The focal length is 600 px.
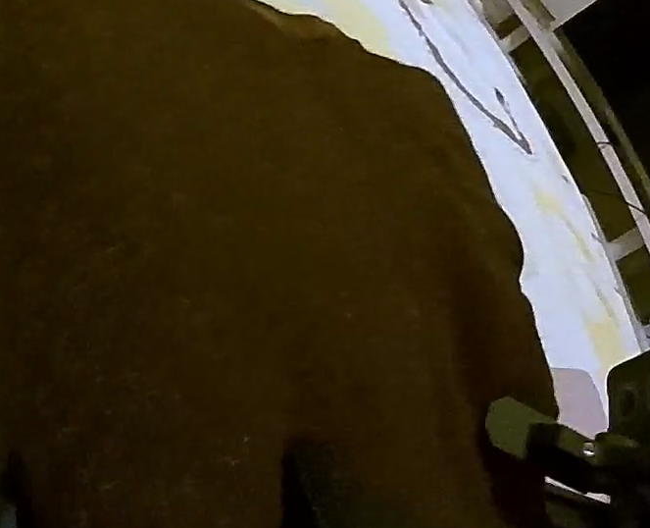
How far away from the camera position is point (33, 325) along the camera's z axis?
0.321 feet

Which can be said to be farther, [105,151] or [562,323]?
[562,323]

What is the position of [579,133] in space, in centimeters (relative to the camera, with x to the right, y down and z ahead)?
(87.1, -42.9, 185.6)

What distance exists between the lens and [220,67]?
169 mm

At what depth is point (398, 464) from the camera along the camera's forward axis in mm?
137

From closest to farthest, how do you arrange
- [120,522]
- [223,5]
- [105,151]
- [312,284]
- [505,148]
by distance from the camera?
1. [120,522]
2. [105,151]
3. [312,284]
4. [223,5]
5. [505,148]

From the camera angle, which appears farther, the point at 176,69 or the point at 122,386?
the point at 176,69

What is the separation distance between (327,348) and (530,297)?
0.333m

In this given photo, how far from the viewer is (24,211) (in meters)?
0.106

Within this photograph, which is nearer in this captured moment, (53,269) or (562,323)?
(53,269)

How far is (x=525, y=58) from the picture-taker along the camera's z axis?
2009 millimetres

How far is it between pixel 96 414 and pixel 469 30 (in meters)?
0.903

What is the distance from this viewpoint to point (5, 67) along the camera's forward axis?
11.9 cm

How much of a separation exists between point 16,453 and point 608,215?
6.296 feet

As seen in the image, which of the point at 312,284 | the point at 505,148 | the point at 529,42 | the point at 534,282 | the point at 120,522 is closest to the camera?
the point at 120,522

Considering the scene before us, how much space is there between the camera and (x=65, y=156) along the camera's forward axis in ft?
0.370

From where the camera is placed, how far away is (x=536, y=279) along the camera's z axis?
470 mm

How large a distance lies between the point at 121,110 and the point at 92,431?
0.073 meters

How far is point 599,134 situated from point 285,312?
1.861 m

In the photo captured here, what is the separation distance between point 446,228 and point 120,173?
0.113 m

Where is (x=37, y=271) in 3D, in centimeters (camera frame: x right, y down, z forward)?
(-5.3, 0.1, 10.2)

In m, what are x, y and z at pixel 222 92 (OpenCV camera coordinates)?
(-0.027, -0.048, 0.162)

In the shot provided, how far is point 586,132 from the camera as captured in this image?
183.7cm
